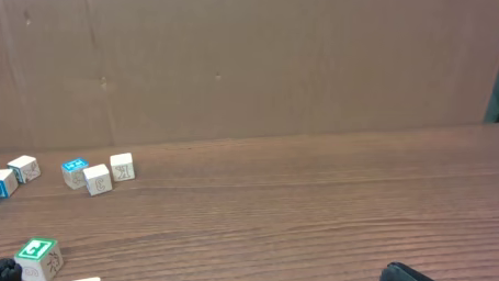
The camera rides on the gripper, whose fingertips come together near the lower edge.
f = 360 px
The lateral correction needed for the green-faced cube at pixel 40,259 is to the left.
To be level with the green-faced cube at pixel 40,259, the gripper must still advance 0.189 m.
